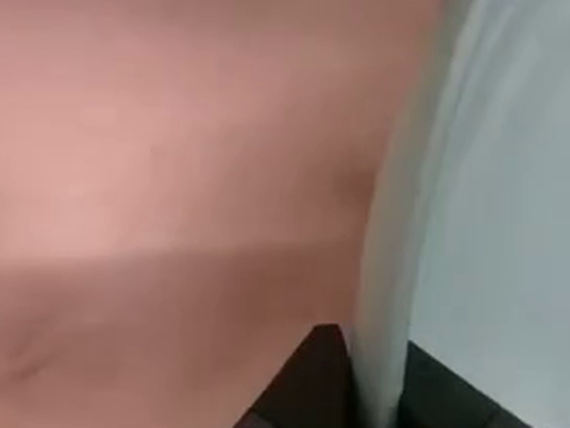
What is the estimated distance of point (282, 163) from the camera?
20.7 cm

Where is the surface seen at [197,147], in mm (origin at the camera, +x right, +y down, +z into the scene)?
(-25, -19, 198)

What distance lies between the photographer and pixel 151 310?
187mm

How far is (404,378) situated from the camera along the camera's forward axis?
0.08 m

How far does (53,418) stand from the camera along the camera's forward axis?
0.570 feet

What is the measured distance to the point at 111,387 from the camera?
0.18 metres

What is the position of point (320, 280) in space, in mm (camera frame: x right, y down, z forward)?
(11, 20, 205)

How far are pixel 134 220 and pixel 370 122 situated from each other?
8.2 centimetres

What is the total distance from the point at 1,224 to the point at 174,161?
0.163 feet

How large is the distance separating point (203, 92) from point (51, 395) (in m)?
0.10

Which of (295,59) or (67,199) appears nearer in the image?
(67,199)

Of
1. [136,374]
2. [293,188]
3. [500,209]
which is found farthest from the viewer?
[293,188]

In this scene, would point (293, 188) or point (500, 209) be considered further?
point (293, 188)

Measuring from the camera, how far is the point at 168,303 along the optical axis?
188 mm

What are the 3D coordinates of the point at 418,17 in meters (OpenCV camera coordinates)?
(0.045, -0.067, 0.232)

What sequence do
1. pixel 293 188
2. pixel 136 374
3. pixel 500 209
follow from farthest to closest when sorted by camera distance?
pixel 293 188, pixel 136 374, pixel 500 209

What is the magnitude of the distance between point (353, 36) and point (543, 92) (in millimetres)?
98

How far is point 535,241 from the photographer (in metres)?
0.14

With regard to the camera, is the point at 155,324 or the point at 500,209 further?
the point at 155,324

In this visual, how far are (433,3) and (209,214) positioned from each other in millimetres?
110

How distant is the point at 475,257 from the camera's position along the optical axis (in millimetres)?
129

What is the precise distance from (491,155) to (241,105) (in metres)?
0.09

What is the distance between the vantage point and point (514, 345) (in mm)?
134
